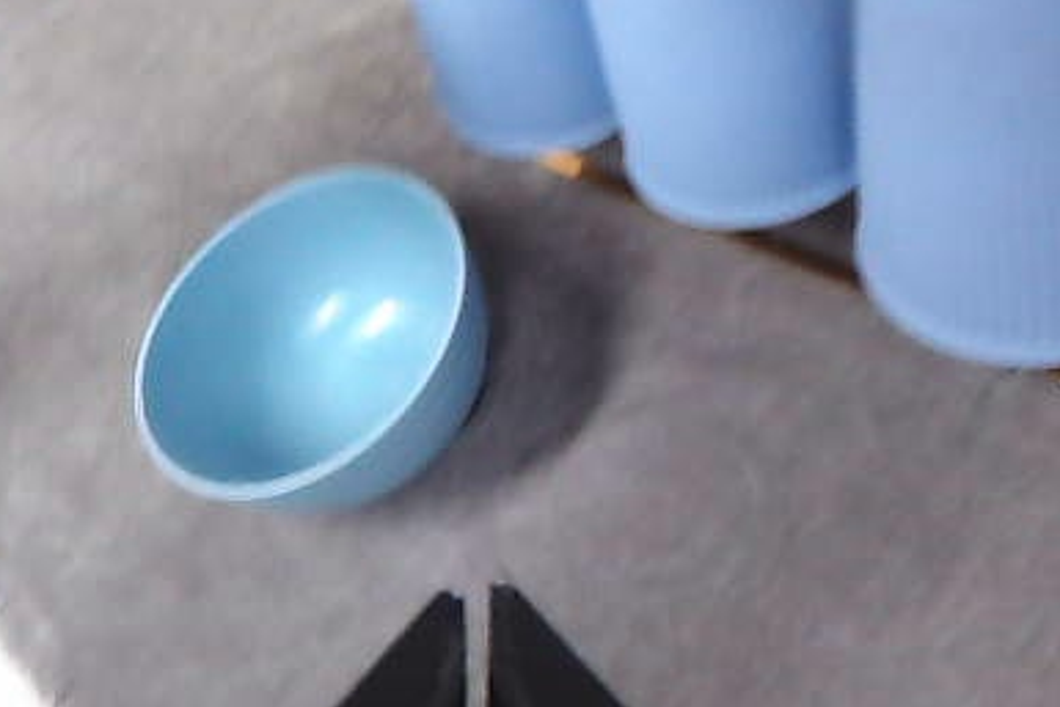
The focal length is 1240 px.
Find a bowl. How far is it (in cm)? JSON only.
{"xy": [312, 339], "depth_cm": 43.6}
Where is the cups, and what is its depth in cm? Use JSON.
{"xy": [1014, 64], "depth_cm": 23.6}
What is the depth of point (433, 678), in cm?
10.1
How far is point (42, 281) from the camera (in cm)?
55.8
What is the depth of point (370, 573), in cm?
39.4
